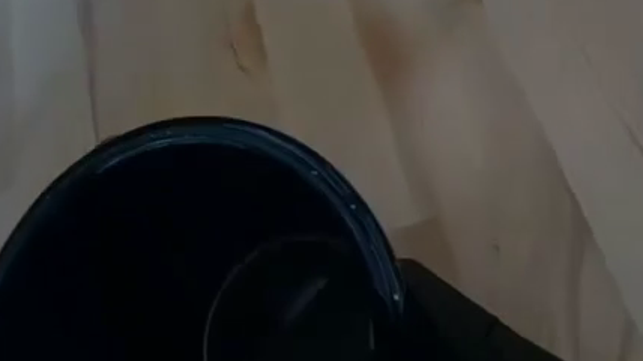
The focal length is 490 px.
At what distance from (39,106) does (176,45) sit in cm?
7.9

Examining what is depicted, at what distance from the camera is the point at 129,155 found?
0.10m

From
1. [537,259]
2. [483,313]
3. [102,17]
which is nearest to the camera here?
[483,313]

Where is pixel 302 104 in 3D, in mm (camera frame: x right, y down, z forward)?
(-7, -31, 205)

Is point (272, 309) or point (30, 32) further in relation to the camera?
point (30, 32)

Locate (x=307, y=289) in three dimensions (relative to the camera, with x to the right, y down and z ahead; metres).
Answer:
(-0.004, 0.032, 0.140)

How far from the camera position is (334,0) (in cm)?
21.6

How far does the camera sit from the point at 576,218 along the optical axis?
159 mm

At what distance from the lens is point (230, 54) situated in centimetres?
22.4

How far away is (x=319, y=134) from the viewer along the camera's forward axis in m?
0.20

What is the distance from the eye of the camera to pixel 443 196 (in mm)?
175

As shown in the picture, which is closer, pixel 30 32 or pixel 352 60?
pixel 352 60

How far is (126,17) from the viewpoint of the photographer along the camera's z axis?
25.1 centimetres

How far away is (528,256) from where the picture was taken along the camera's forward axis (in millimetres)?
160

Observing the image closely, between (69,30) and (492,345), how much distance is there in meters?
0.27

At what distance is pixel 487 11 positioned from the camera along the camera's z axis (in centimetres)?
19.2

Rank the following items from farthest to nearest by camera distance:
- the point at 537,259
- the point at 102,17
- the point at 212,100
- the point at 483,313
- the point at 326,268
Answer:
the point at 102,17 > the point at 212,100 > the point at 537,259 > the point at 326,268 > the point at 483,313

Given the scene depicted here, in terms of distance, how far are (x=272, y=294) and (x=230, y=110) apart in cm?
9.9

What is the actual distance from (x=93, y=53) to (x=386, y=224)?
174 millimetres

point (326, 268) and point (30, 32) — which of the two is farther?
point (30, 32)

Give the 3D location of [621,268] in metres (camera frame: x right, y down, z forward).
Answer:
(0.097, 0.028, 0.151)

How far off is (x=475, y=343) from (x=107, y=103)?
0.721 ft

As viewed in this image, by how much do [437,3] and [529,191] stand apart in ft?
0.28
